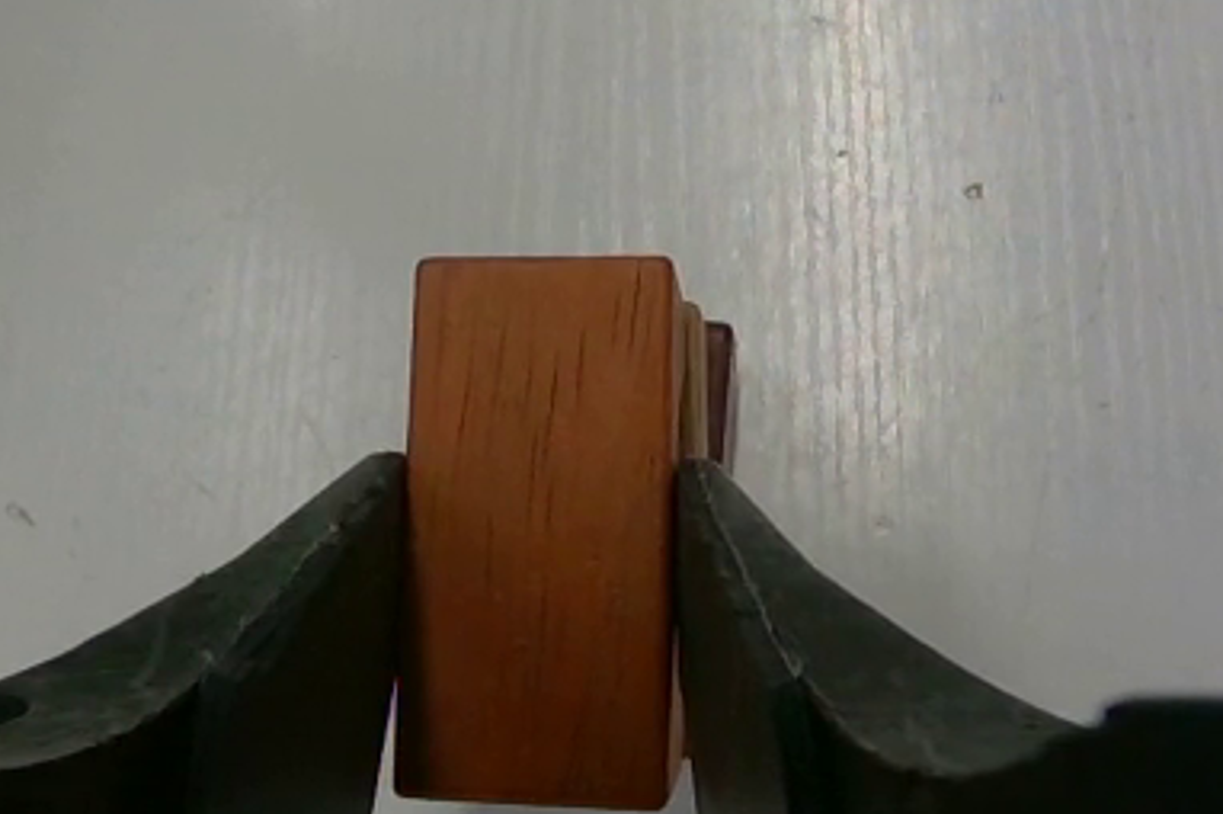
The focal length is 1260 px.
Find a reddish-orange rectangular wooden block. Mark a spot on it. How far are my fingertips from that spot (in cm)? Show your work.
Where the fingertips would meet: pixel (535, 489), depth ~ 14.9 cm
Reddish-orange rectangular wooden block: pixel (545, 360), depth ~ 14.2 cm
Forward = object depth - fingertip depth = 14.2 - 14.9 = -0.7 cm
Right of the fingertips ~ 0.1 cm
Down from the fingertips ~ -1.5 cm
Total distance = sqrt(forward**2 + right**2 + down**2) = sqrt((-0.7)**2 + 0.1**2 + (-1.5)**2) = 1.7 cm
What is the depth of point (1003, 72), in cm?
21.2
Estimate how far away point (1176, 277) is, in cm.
20.1
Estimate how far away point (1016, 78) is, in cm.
21.2
